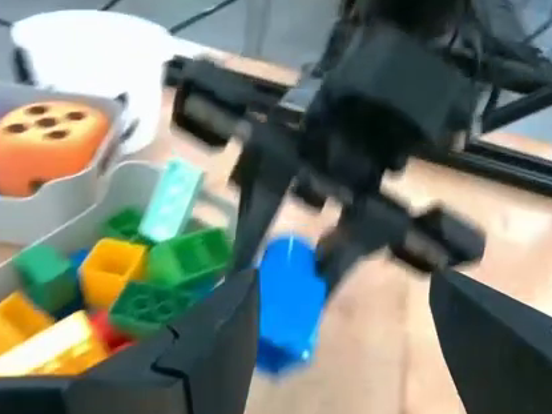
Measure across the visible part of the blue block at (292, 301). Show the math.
True size ≈ 6.4 cm
Endpoints: (291, 369), (293, 235)
Size in the image = sqrt((293 - 291)^2 + (369 - 235)^2) = 134 px
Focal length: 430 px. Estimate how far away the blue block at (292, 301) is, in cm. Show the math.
Depth = focal length * true size / size in the image = 430 * 6.4 / 134 = 20.5 cm
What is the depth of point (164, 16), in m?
3.27
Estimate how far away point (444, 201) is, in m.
0.54
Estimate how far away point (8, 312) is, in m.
0.26
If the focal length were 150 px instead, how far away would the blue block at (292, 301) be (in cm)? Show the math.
Depth = focal length * true size / size in the image = 150 * 6.4 / 134 = 7.2 cm
